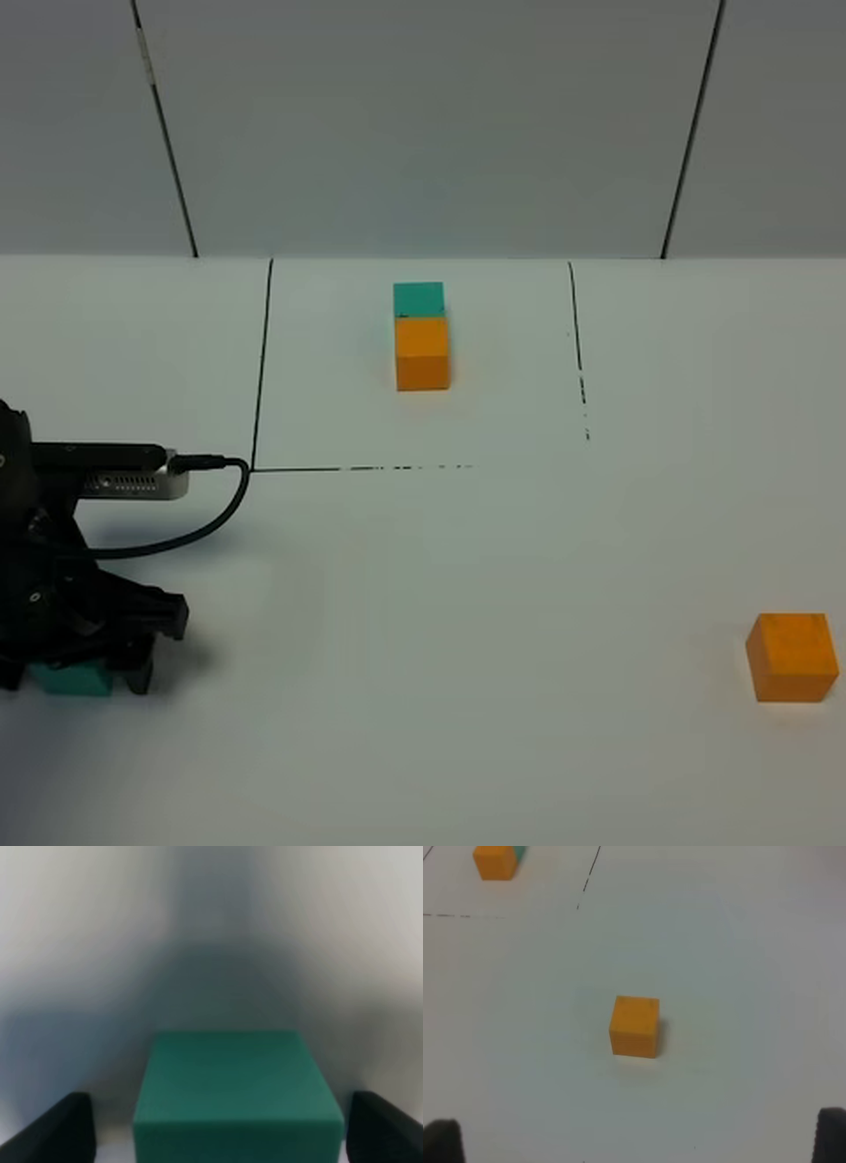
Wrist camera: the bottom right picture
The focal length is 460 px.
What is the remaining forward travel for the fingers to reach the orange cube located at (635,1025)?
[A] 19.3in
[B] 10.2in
[B] 10.2in
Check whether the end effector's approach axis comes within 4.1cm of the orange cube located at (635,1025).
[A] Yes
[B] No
[B] No
